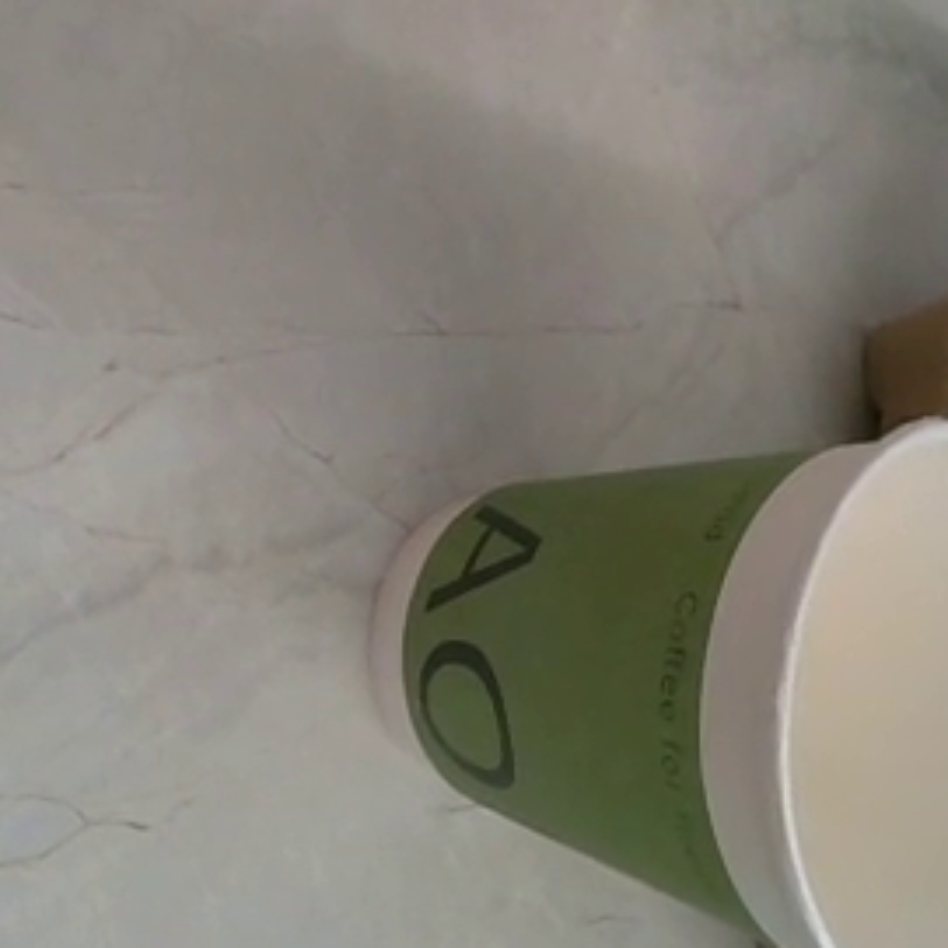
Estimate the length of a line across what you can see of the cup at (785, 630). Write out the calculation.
Real span: about 7.7 cm
Edge pixels: (653, 883), (886, 441)
Span in the image = sqrt((886 - 653)^2 + (883 - 441)^2) = 500 px
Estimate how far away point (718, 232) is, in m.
0.346
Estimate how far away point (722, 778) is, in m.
0.186
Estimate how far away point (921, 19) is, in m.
0.407
